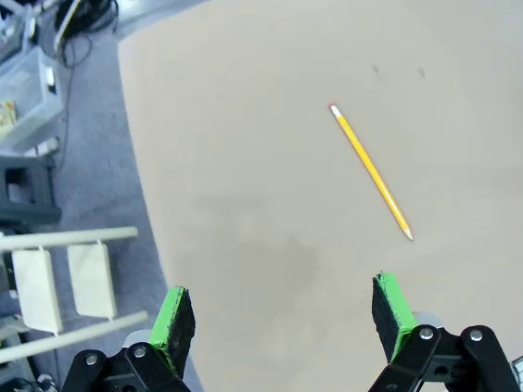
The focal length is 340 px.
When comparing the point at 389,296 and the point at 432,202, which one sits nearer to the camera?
the point at 389,296

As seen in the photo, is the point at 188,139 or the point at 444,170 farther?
the point at 188,139

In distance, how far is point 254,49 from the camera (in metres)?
0.393

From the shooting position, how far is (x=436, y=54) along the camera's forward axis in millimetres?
353

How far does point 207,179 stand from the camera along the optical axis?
39.9 cm

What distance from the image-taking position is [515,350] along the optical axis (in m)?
0.325

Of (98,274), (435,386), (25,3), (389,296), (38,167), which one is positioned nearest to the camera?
(389,296)

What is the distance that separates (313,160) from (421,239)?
15.7cm

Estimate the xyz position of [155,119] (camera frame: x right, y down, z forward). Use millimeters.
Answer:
(-138, -98, 414)

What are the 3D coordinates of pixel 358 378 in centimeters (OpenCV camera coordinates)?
(11.9, 22.6, 36.3)

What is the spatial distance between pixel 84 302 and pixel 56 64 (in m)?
1.267

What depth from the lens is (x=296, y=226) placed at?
38.0 centimetres

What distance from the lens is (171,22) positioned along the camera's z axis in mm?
415

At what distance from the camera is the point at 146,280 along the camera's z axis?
1374 mm

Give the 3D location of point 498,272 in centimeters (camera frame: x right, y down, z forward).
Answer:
(29.1, 9.4, 33.5)

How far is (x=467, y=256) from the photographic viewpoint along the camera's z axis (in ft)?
1.127

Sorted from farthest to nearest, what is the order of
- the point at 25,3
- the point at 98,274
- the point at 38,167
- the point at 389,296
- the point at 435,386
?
the point at 25,3 > the point at 38,167 > the point at 98,274 > the point at 435,386 > the point at 389,296

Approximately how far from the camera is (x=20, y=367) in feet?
4.468

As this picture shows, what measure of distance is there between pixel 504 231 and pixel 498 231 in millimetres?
10

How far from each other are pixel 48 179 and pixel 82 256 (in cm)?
60.2

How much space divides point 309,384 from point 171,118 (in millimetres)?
378

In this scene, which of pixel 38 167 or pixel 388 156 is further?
pixel 38 167

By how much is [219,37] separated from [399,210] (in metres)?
0.309
